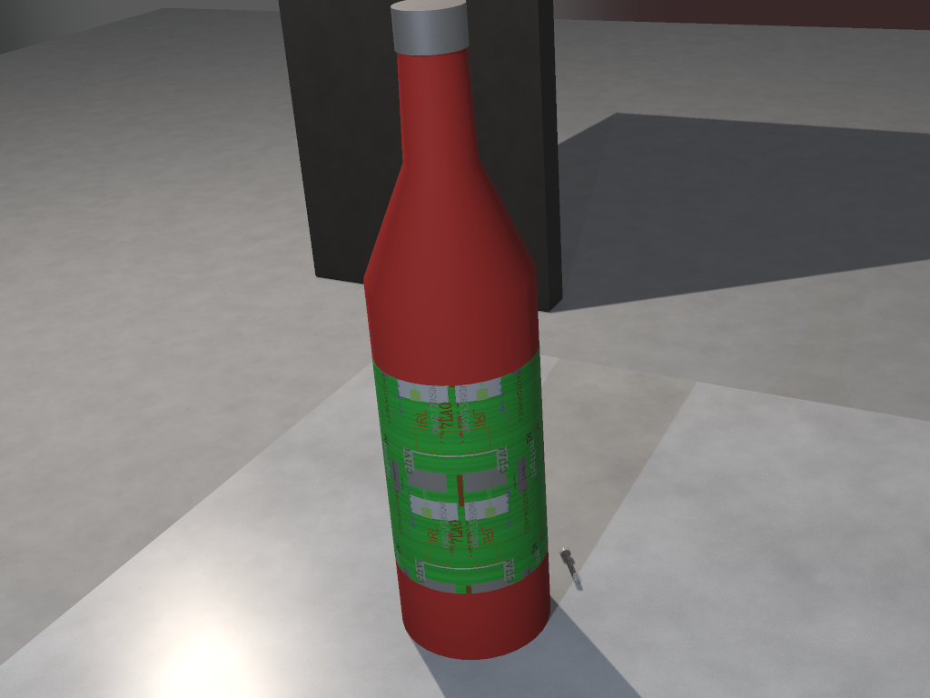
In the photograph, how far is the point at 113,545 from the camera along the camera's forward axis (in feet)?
5.59

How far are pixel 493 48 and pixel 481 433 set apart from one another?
1.75 metres

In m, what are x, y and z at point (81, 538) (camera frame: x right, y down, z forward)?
(-0.576, 0.284, 1.727)

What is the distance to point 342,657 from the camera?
1.844ft

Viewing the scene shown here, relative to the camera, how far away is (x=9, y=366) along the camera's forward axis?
2.28 m

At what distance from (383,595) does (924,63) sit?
3.88 meters

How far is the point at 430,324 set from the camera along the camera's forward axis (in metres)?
0.48

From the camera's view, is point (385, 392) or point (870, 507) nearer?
point (385, 392)

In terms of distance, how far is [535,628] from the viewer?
1.846 feet

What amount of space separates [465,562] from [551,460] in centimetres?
19.1

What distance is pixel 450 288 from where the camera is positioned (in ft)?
1.55

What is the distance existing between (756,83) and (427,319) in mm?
3632

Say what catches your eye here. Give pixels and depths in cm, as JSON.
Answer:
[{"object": "bottle", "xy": [457, 366], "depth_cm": 48.4}]

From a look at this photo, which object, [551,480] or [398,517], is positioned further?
[551,480]

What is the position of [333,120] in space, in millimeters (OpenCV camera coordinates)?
(-271, -472, 2379)

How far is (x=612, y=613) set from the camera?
1.897 ft

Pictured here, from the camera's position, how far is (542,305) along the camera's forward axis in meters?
2.33

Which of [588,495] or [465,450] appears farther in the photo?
[588,495]
